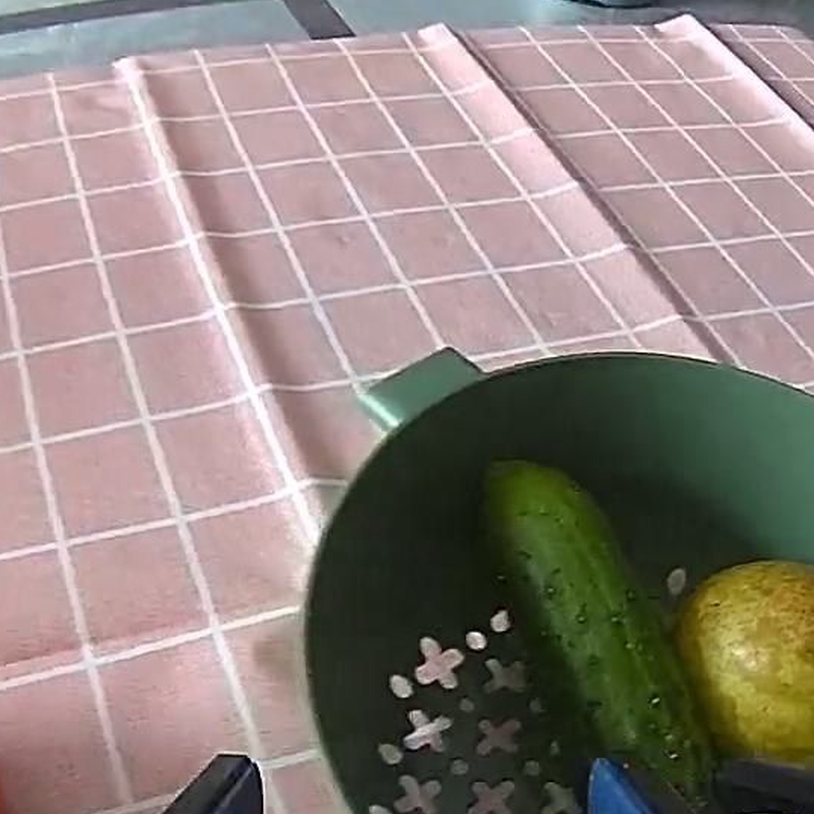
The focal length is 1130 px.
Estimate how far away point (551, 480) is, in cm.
30.6
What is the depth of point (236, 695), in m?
0.320
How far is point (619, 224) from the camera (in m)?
0.495
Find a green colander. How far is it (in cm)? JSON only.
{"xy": [707, 465], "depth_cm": 33.3}
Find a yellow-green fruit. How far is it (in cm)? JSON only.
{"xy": [792, 663], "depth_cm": 28.4}
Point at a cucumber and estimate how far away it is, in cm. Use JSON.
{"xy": [581, 601], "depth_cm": 29.1}
